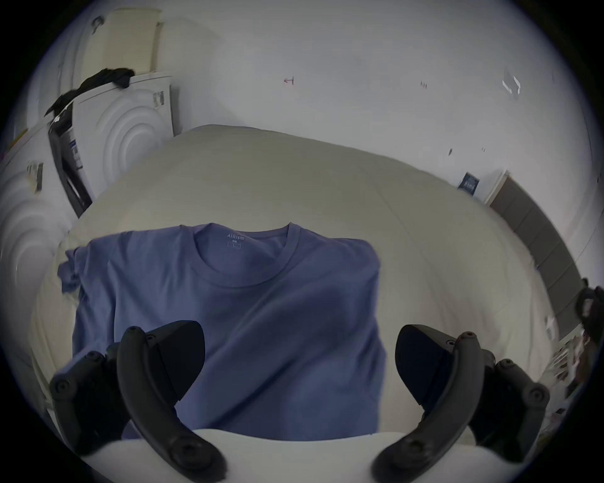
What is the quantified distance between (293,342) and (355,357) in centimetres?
7.2

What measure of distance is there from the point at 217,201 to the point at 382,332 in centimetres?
35.1

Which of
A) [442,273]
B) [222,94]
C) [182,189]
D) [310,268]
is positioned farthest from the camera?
[222,94]

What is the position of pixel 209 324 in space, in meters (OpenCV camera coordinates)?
(-0.099, 0.088, 0.162)

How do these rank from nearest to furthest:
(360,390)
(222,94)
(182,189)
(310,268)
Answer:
(360,390)
(310,268)
(182,189)
(222,94)

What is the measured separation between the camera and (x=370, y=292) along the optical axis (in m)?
0.228

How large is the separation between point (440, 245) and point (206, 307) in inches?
18.67

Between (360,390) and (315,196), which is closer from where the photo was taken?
(360,390)

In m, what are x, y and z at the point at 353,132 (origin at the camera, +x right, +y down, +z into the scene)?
(0.258, -0.557, 0.770)

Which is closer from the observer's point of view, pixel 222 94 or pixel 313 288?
pixel 313 288

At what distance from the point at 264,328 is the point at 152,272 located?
0.170m

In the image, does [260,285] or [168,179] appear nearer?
[260,285]

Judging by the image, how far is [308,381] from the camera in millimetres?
142

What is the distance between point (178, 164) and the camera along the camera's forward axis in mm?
402

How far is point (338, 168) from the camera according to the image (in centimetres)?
51.4

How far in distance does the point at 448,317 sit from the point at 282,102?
998mm

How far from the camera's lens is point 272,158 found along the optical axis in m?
0.482

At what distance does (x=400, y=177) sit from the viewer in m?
0.592

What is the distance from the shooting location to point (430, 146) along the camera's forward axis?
0.746 metres

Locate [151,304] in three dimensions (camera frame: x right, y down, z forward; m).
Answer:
(-0.184, 0.076, 0.157)

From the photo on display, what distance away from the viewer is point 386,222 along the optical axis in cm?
35.7

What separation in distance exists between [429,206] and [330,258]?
18.07 inches

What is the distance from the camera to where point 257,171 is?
0.414 metres
